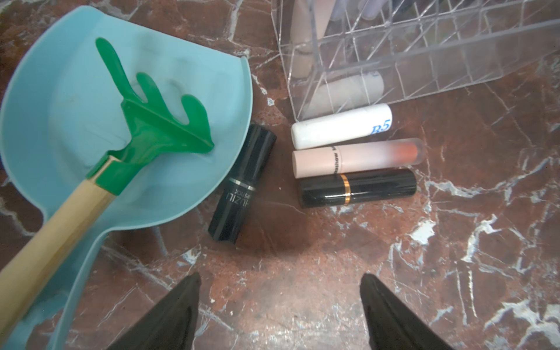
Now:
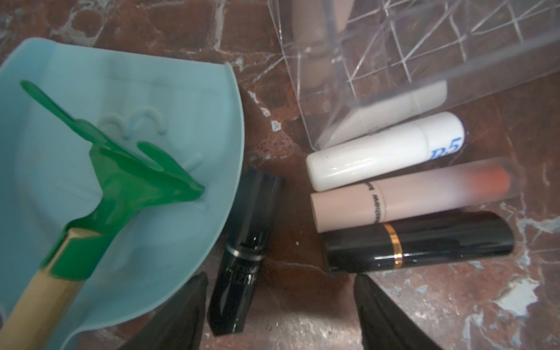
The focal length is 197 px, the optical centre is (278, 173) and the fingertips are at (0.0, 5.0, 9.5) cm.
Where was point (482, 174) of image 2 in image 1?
[401, 146]
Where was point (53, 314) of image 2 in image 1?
[92, 214]
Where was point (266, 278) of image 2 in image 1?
[254, 212]
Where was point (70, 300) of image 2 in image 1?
[104, 207]
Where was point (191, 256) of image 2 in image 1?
[195, 194]
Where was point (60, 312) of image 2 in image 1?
[97, 215]
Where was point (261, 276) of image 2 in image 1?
[251, 209]
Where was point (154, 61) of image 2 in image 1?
[182, 43]
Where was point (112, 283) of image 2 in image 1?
[128, 209]
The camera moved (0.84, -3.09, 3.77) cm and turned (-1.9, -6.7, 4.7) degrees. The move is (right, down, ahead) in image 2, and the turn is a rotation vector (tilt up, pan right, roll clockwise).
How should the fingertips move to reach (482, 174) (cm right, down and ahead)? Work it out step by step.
Same point in image 1: (401, 146)
Lens distortion: small, but non-square pixels can throw off triangulation
Depth by eye ≈ 8.7 cm
Right of the camera = (x - centre x) · depth / focal length = (482 - 278) · 8.7 / 197 = 9.0 cm
Down from the camera = (y - centre y) · depth / focal length = (174 - 173) · 8.7 / 197 = 0.0 cm
From the fingertips = (right, down, depth) - fingertips = (9.0, 0.0, 8.7) - (0.0, 5.0, 9.5) = (9.0, -5.0, -0.8) cm
If I closed now, would that point be between the fingertips? no
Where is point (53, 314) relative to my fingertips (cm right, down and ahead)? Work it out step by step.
Same point in image 1: (92, 214)
Lens distortion: small
Without the rotation = (92, 214) rotated by (1.9, 6.7, -4.7) degrees = (136, 216)
Parallax in y = 216 - 314 = -98 px
Pixels from centre = 216 - 173 = 43 px
Depth = (focal length · move down - pixels from centre · move ahead) / parallax = (197 · (-3.09) - 43 · 3.77) / (-98) = (-608.73 - 162.11) / (-98) = -770.84 / (-98) = 7.9 cm
Right of the camera ≈ -9.1 cm
Down from the camera ≈ 5.3 cm
From the fingertips = (right, down, depth) - fingertips = (-9.1, 5.3, 7.9) - (0.0, 5.0, 9.5) = (-9.1, 0.3, -1.6) cm
If I closed now, would that point be between the fingertips? no
